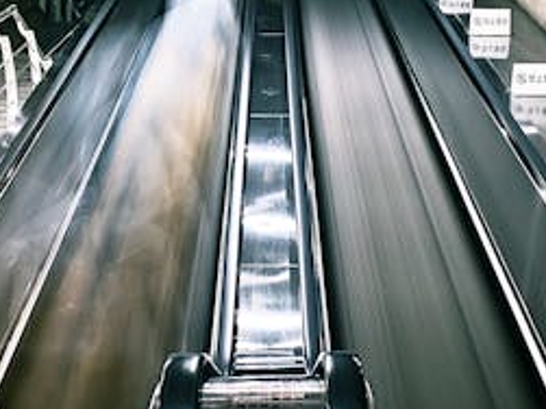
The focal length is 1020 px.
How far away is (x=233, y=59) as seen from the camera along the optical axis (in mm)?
9498

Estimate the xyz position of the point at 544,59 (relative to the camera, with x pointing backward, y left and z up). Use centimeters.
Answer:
(-839, -218, 115)

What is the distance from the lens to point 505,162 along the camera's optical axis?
19.5 feet

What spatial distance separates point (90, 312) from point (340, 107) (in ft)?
12.3

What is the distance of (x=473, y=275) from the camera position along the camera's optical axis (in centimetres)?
544

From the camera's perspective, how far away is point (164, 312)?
5226 mm

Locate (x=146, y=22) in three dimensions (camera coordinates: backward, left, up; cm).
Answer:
(-1141, 139, 198)

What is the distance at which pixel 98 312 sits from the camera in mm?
5179

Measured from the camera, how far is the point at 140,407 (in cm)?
433

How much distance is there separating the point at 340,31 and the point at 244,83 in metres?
2.40

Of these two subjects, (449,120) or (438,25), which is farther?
(438,25)

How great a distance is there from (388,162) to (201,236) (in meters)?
1.66

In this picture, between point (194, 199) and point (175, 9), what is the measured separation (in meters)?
4.85

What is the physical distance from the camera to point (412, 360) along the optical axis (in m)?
4.57

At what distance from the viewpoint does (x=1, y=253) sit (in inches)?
201

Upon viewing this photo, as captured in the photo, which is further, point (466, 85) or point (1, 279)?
point (466, 85)

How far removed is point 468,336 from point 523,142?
136cm

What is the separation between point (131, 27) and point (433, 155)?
489 cm

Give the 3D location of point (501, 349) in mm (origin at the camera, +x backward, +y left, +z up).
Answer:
(-4678, -1043, -664)

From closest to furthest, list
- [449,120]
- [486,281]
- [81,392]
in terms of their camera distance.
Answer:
1. [81,392]
2. [486,281]
3. [449,120]

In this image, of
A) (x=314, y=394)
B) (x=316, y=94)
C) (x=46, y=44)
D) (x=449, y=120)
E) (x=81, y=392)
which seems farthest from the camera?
(x=46, y=44)

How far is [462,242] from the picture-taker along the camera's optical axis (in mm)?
5849
